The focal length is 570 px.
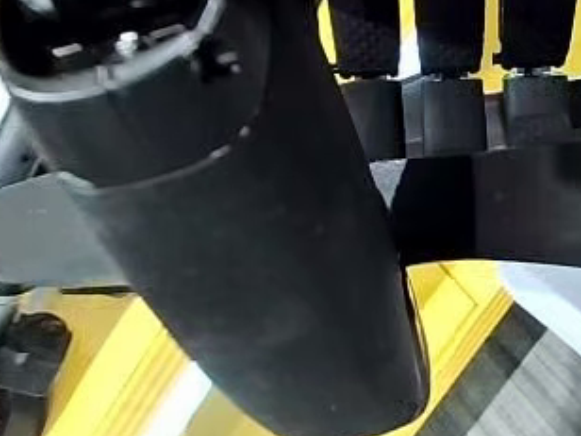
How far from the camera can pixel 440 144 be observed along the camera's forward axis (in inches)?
4.25

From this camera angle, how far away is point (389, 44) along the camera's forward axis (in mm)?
108

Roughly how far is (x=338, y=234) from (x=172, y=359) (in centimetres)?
52.4

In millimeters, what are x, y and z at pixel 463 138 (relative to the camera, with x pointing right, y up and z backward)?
(34, 16, -107)

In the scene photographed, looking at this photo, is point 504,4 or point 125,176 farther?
point 504,4

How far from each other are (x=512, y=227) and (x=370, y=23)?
0.152 feet

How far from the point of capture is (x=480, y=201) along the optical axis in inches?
3.62

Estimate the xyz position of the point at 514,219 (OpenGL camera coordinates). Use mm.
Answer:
(37, 0, -89)

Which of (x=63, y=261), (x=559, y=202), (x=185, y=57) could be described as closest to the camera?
(x=185, y=57)

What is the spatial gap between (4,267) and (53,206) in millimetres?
38

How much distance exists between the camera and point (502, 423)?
0.837 meters

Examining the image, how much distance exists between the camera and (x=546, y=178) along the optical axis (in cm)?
8.3

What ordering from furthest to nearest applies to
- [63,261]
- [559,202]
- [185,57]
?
[63,261] → [559,202] → [185,57]

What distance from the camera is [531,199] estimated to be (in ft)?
0.283

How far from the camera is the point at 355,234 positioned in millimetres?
69

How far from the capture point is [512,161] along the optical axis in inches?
3.40

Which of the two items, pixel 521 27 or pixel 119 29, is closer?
pixel 119 29

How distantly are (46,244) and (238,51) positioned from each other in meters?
0.134

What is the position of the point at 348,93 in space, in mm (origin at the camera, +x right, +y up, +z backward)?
(11, 24, -108)

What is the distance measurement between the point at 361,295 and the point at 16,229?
0.136 meters

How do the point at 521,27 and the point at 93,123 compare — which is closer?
the point at 93,123

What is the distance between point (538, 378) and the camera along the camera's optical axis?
80.7 centimetres
